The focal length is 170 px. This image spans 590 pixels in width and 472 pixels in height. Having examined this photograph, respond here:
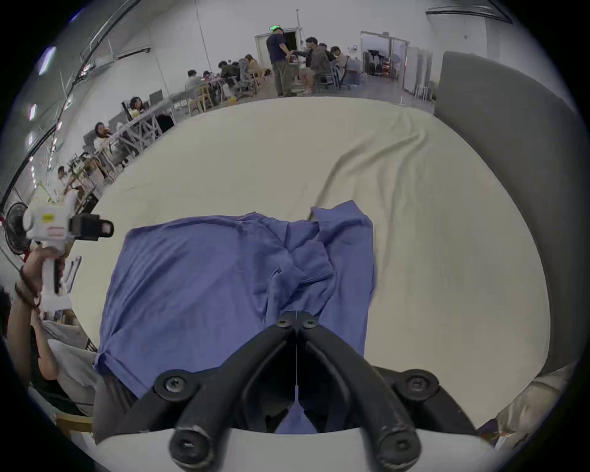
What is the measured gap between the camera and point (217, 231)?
303mm

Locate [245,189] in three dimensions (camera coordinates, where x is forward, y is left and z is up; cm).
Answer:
(37.0, 10.9, 10.3)

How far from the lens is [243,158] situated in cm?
45.8

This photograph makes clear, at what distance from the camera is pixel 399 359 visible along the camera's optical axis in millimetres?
162

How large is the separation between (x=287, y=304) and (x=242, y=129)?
0.69 meters

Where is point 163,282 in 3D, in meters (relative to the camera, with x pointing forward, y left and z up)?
(0.254, 0.240, -0.084)

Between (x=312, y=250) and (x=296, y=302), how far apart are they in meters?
0.08

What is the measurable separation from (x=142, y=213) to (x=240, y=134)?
0.45 metres

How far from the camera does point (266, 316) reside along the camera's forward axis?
21.4 cm

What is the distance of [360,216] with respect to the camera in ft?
0.93

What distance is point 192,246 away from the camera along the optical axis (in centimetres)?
29.1

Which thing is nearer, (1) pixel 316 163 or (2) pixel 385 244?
(2) pixel 385 244

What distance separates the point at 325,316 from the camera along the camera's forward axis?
207 mm

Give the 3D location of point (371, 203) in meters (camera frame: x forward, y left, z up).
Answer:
(0.309, -0.147, 0.062)

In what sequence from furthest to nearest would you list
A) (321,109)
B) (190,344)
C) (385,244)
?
(321,109), (385,244), (190,344)

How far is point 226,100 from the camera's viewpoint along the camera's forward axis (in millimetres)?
3463

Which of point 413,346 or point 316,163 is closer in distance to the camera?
point 413,346

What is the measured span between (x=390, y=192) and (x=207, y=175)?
0.47 meters

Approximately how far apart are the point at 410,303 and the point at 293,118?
746 millimetres

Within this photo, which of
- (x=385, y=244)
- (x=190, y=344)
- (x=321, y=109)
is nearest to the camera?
(x=190, y=344)

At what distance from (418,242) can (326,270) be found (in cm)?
17.2

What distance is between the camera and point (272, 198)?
1.128 feet
